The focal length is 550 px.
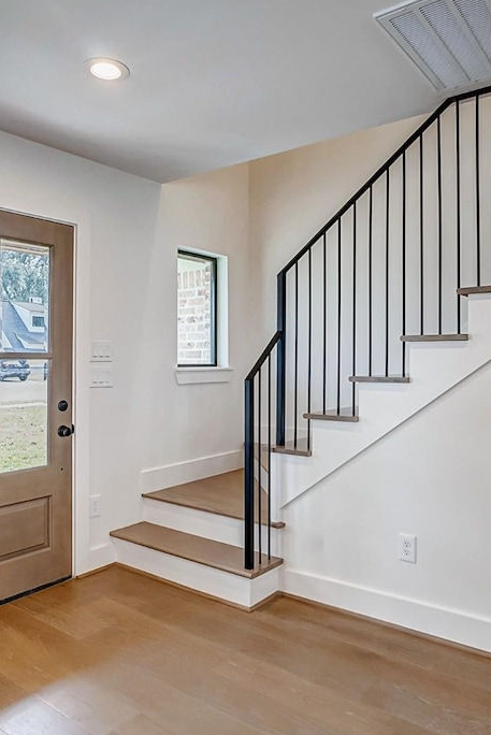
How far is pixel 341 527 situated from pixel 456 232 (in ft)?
6.26

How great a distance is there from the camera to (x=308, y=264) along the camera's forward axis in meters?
3.97

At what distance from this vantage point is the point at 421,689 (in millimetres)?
2217

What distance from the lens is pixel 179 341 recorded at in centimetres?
433

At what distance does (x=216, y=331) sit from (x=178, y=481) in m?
1.27

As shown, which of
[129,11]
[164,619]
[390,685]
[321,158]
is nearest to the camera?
[129,11]

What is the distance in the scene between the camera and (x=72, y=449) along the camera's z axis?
3.29 meters

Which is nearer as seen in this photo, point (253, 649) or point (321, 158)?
point (253, 649)

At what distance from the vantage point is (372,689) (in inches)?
87.3

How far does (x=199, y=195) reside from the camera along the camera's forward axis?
4148mm

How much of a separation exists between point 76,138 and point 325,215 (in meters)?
1.93

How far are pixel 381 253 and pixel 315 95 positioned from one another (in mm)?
1500

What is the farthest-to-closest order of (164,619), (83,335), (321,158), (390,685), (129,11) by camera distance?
(321,158) > (83,335) > (164,619) > (390,685) > (129,11)

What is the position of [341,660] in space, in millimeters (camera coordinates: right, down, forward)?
(411, 1256, 2424)

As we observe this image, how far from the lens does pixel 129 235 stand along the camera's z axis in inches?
142

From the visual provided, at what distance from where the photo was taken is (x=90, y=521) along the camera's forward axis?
342 centimetres

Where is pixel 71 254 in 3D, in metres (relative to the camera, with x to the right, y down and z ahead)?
(-1.04, -0.68, 3.23)

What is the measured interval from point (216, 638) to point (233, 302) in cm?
264

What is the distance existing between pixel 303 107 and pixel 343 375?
6.47 ft

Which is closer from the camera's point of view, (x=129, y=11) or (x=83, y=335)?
(x=129, y=11)

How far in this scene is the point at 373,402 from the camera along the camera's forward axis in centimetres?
276

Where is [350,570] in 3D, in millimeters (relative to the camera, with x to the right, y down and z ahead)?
(541, 1039, 2882)

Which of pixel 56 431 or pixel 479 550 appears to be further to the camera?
pixel 56 431
